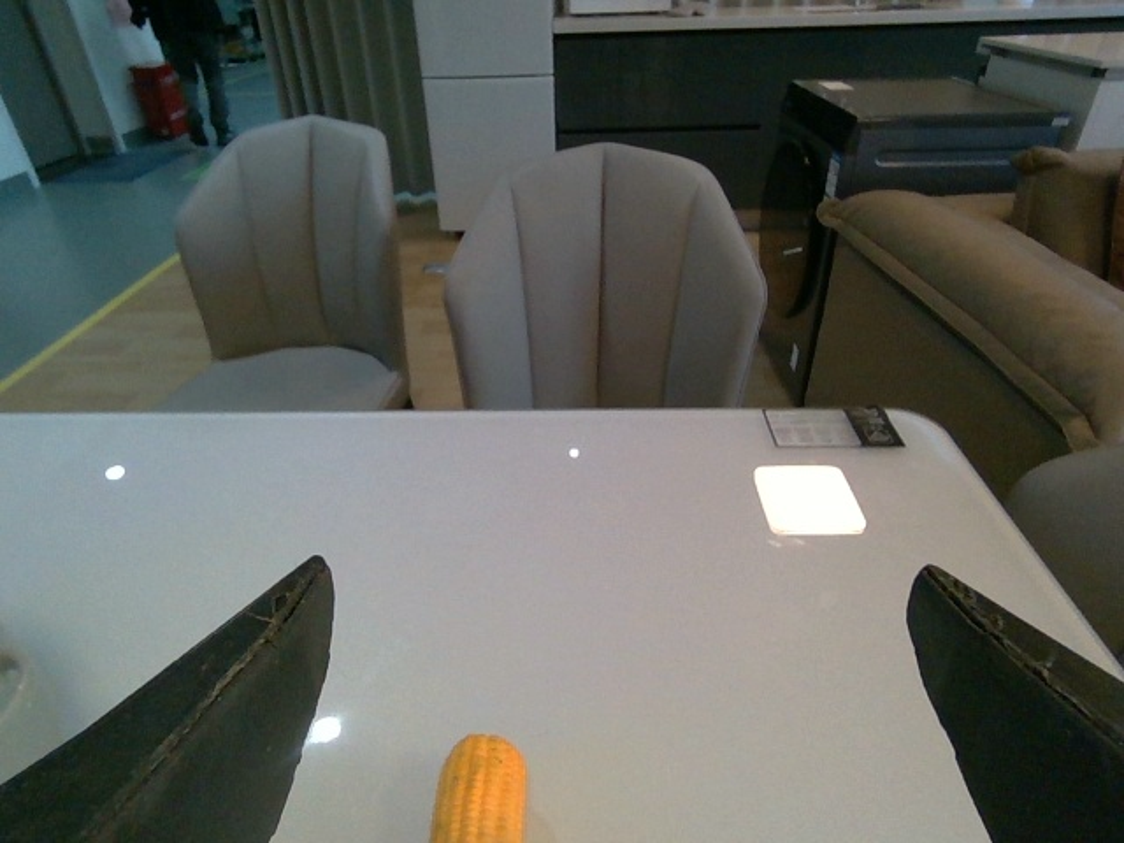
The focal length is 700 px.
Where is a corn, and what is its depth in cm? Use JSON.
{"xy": [478, 792], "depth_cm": 36.4}
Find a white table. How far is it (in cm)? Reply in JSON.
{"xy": [668, 599], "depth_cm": 56.7}
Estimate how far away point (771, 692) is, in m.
0.489
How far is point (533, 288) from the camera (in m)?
1.039
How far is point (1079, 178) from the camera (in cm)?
140.7
